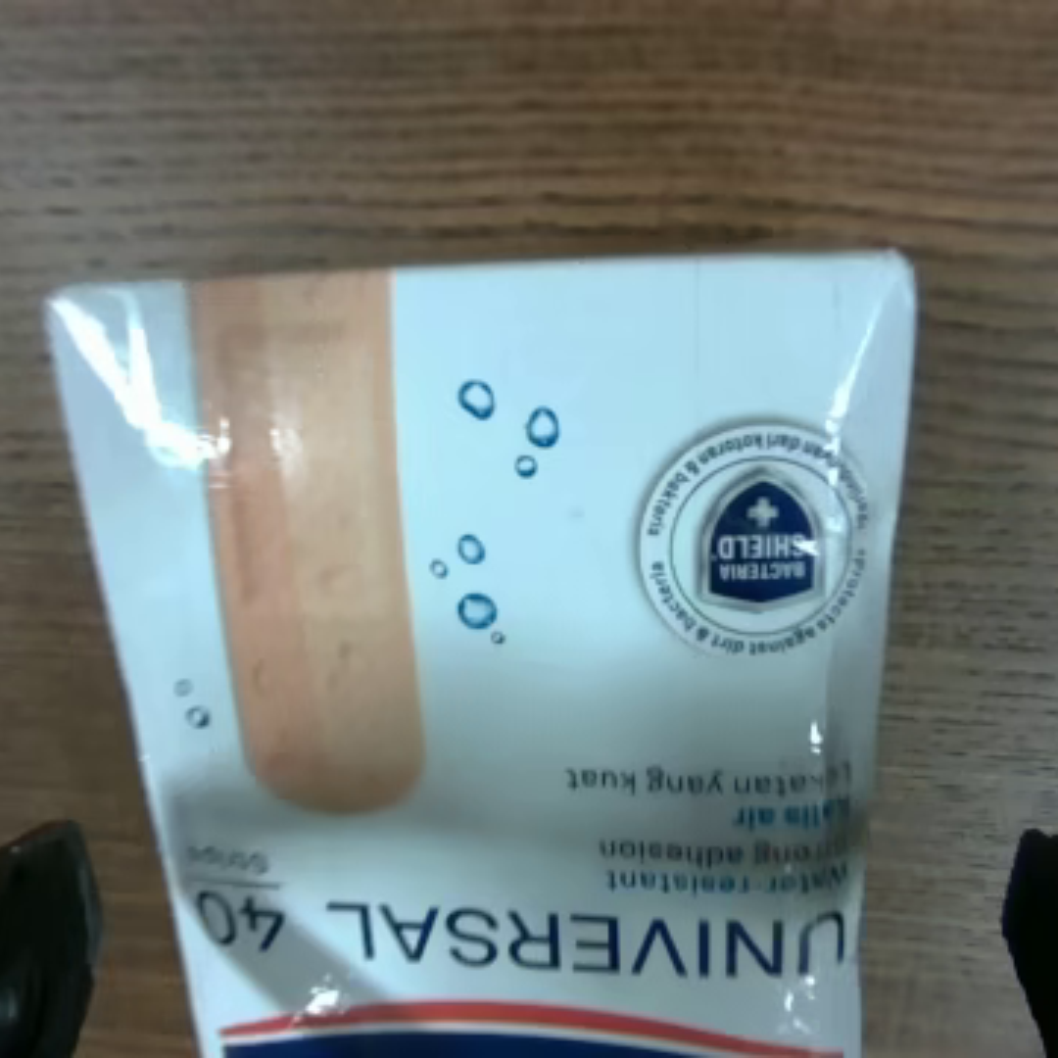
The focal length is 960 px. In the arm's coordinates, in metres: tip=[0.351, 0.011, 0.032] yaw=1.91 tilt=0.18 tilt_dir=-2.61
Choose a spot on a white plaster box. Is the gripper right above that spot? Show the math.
White plaster box: pixel (524, 589)
Spot straight below the gripper: (575, 857)
Error right in the image ≈ -0.005 m
Error up in the image ≈ 0.028 m
Image right, in the arm's axes = (cos(yaw), sin(yaw)) = (cos(1.91), sin(1.91)) = (-0.333, 0.943)
Image up, in the arm's axes = (-sin(yaw), cos(yaw)) = (-0.943, -0.333)
Move = error right × image right + error up × image up = -0.005 × (-0.333, 0.943) + 0.028 × (-0.943, -0.333) = (-0.025, -0.014) m
New position = tip + move = (0.351, 0.011) + (-0.025, -0.014) = (0.326, -0.003) m
Length of the move = √((-0.025)² + (-0.014)²) = 0.029 m
Lined up (within 0.02 m)? 0.029 ≥ 0.02, so no
